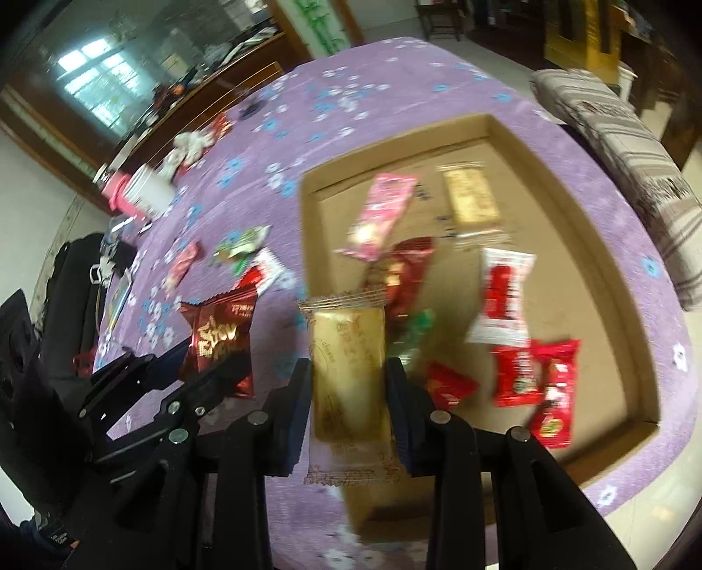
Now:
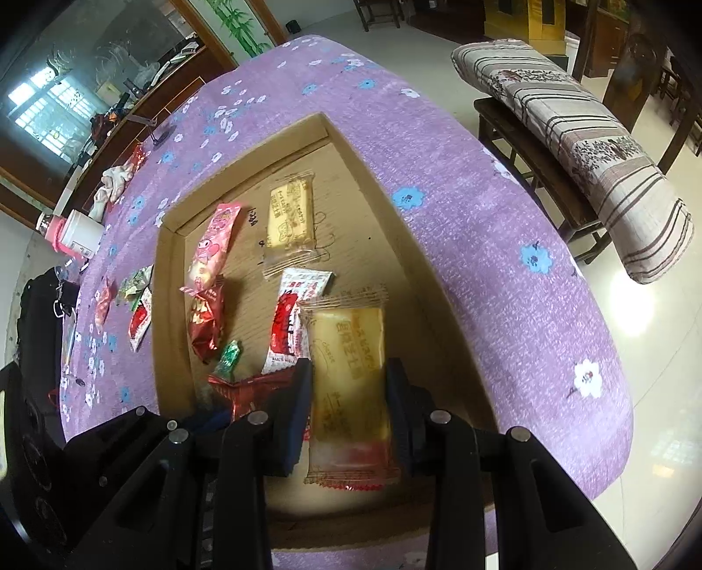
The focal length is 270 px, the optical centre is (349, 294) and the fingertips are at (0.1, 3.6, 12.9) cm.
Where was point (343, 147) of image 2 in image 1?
[514, 149]
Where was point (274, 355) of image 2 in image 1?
[487, 320]
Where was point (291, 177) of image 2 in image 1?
[463, 164]
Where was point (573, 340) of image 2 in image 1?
[672, 327]
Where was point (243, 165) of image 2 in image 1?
[411, 141]
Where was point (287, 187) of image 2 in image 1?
[463, 172]
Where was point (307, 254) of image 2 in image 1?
[499, 235]
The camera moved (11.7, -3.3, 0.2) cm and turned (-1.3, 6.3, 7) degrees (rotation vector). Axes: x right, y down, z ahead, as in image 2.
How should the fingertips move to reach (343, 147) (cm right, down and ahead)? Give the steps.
Same point in image 1: (514, 149)
Lens distortion: too large to triangulate
Estimated depth ≈ 19.3 cm
Right of the camera ≈ -0.4 cm
Down from the camera ≈ -11.8 cm
Offset = (right, down, depth) - fingertips = (-0.4, -11.8, 19.3) - (0.1, 3.6, 12.9) = (-0.5, -15.4, 6.4) cm
Is that point where the fingertips would close? no
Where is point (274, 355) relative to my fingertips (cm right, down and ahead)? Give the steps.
Same point in image 1: (487, 320)
Lens distortion: too large to triangulate
Estimated depth ≈ 15.8 cm
Right of the camera ≈ -4.5 cm
Down from the camera ≈ 3.7 cm
Offset = (right, down, depth) - fingertips = (-4.5, 3.7, 15.8) - (0.1, 3.6, 12.9) = (-4.6, 0.1, 2.9) cm
Is that point where the fingertips would close? no
